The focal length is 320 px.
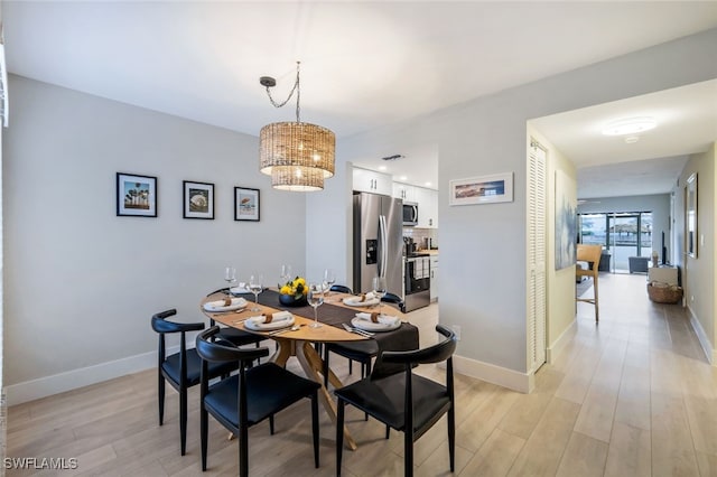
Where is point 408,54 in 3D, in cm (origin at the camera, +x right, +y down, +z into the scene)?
(34, -126, 218)

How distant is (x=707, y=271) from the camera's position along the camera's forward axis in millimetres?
3424

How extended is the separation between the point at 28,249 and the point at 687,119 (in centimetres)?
542

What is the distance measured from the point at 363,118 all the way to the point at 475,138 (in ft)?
3.83

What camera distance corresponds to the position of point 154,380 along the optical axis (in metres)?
2.88

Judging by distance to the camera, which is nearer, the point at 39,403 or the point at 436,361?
the point at 436,361

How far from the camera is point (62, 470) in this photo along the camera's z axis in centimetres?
180

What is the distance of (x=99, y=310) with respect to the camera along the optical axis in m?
2.87

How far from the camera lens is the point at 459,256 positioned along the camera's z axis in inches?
117

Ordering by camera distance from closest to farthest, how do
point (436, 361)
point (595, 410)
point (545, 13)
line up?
point (436, 361)
point (545, 13)
point (595, 410)

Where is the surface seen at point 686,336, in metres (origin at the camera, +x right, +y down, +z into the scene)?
(4.00, 1.20, 3.88)

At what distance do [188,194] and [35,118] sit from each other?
49.5 inches

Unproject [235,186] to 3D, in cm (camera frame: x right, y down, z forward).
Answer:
(-147, -62, 380)

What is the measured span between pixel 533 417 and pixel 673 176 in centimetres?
662

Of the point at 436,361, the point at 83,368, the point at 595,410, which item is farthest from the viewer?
the point at 83,368

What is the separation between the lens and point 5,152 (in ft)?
8.02

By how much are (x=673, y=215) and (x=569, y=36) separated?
7.58m

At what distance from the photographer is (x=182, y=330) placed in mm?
1915

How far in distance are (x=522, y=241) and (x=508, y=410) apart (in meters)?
1.30

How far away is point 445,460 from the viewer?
73.3 inches

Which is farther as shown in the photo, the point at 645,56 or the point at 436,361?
the point at 645,56

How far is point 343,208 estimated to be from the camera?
13.3 ft

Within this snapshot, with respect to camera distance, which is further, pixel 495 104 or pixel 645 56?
pixel 495 104
